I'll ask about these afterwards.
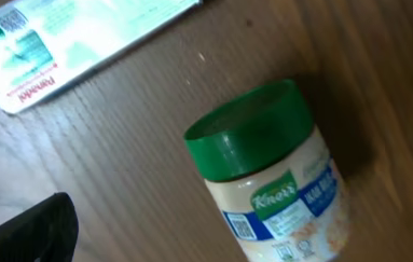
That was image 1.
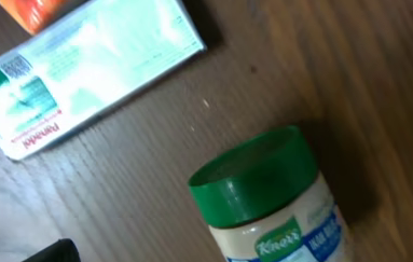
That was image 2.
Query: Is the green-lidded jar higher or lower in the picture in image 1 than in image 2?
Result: higher
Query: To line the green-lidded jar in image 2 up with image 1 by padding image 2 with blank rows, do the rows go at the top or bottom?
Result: bottom
